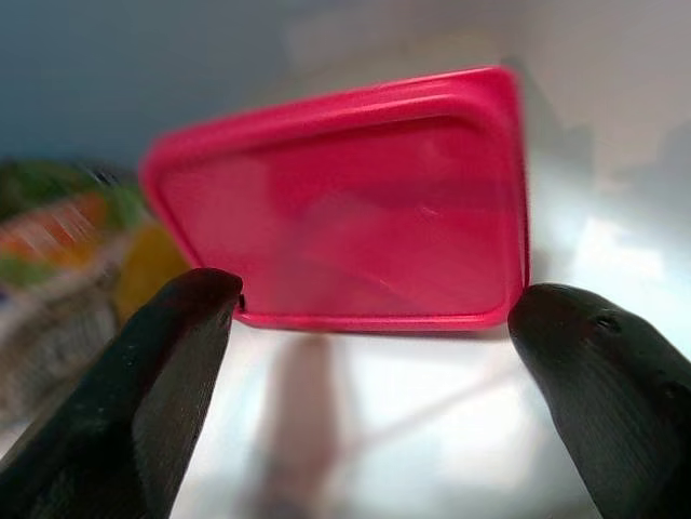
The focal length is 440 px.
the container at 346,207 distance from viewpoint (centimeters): 9.7
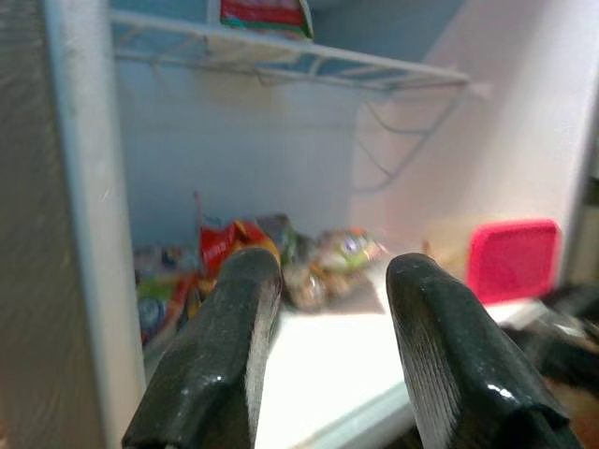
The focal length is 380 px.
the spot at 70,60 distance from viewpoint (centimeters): 9.3
